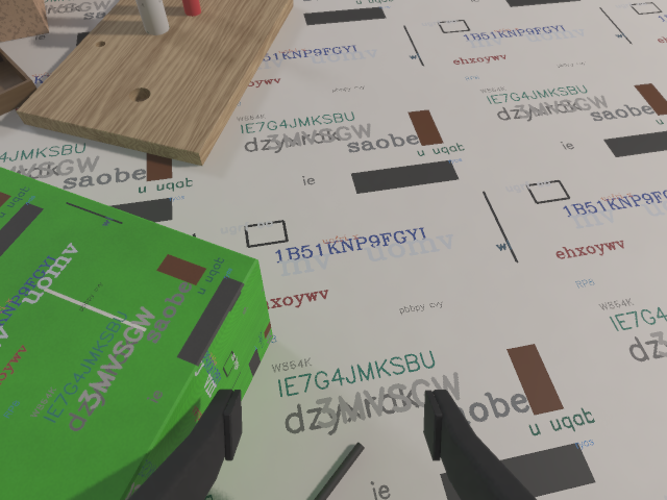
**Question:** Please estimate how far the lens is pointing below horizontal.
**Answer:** Approx. 57°

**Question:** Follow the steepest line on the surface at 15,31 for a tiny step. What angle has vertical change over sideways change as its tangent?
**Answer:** Approx. 90°

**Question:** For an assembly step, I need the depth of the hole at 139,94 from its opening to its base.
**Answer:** Approx. 0.9 cm

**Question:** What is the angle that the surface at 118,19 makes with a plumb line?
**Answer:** Approx. 90°

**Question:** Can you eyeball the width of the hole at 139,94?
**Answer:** Approx. 1.4 cm

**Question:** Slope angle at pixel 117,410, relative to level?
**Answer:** Approx. 0°

